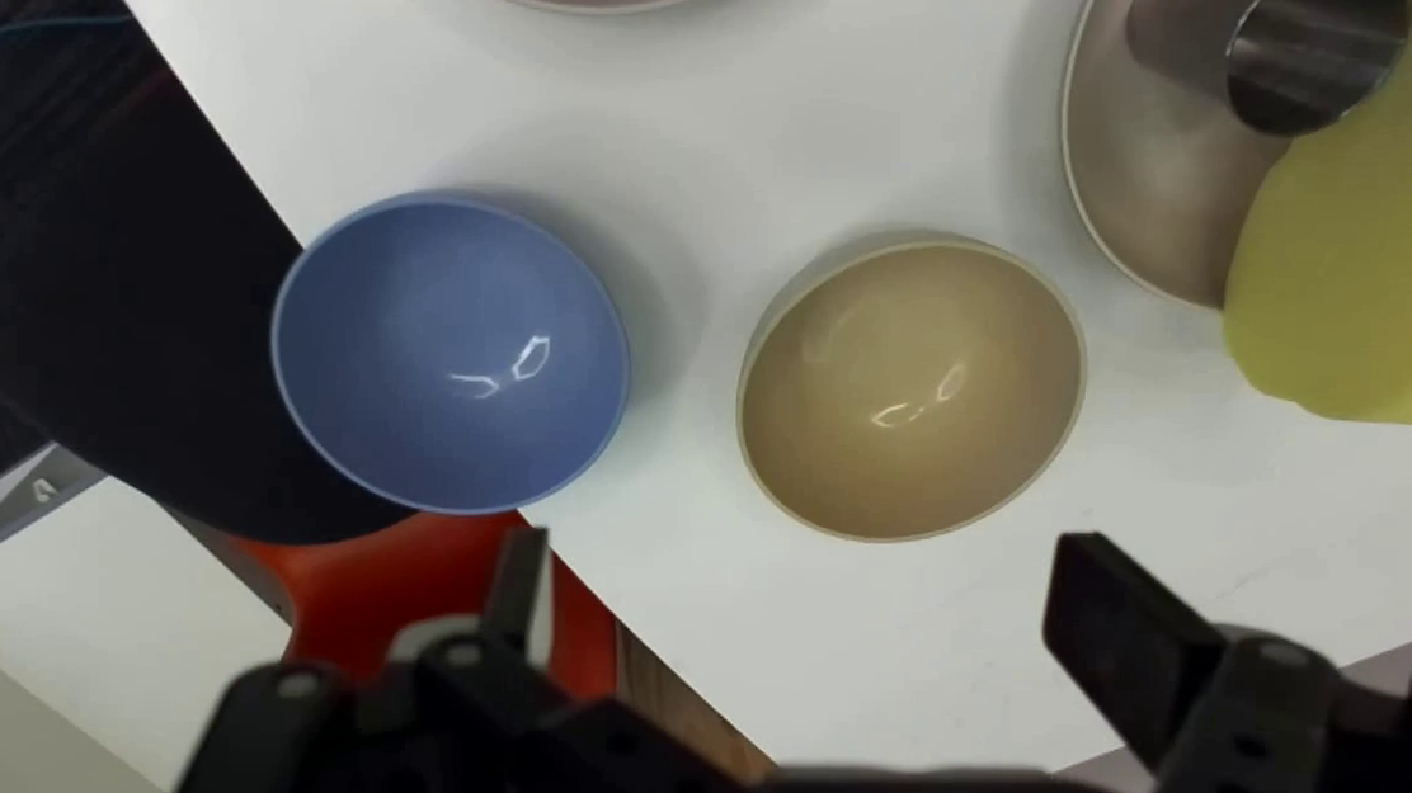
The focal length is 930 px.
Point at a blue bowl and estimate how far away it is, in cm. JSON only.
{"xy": [448, 355], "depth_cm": 45.9}
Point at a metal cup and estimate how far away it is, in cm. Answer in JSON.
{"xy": [1317, 64], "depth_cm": 31.8}
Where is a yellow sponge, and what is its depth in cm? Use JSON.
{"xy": [1350, 292], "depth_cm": 32.9}
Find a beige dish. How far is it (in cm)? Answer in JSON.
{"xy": [1167, 184], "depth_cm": 42.3}
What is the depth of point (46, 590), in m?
0.976
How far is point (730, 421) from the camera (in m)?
0.495
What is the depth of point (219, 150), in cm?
70.6
